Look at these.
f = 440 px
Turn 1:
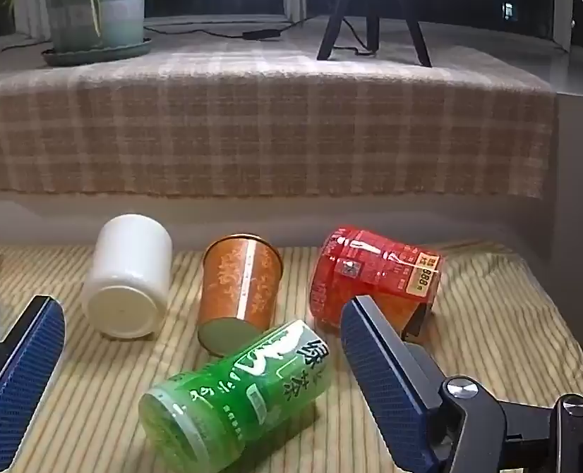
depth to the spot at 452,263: 43.9 centimetres
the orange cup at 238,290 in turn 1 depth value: 32.1 centimetres
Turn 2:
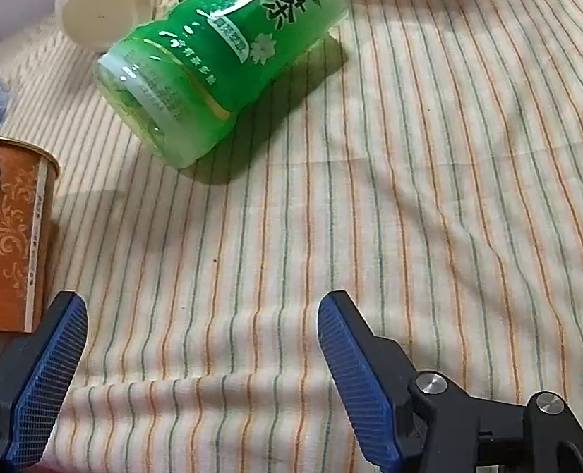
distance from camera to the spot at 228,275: 17.1 centimetres
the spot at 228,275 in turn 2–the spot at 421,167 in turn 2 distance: 8.8 centimetres
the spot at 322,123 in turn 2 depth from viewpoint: 19.1 centimetres
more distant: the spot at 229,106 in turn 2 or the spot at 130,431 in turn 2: the spot at 229,106 in turn 2
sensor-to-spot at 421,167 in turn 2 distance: 16.8 centimetres
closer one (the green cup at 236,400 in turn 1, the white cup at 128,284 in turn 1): the green cup
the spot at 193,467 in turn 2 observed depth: 13.7 centimetres
